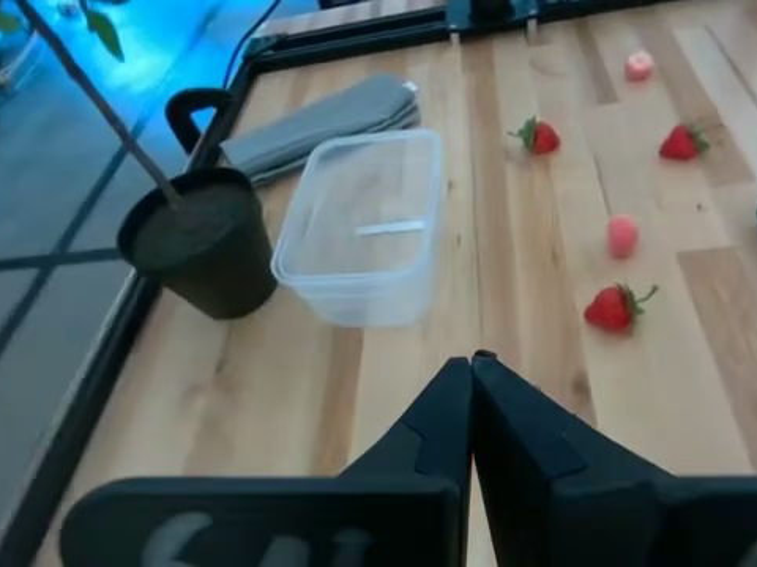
lateral delta fingertips to the red strawberry at (612, 312)
[m]

0.131 to the right

How far does the black plant pot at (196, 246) sit to either side of the jaws? [m]

0.195 to the left

How far forward of the tool tip is the red strawberry at (612, 312), along the tool axis? [m] Just the number.

0.251

0.1 m forward along the gripper axis — would that still leave it short of the black plant pot? Yes or no?

Yes.

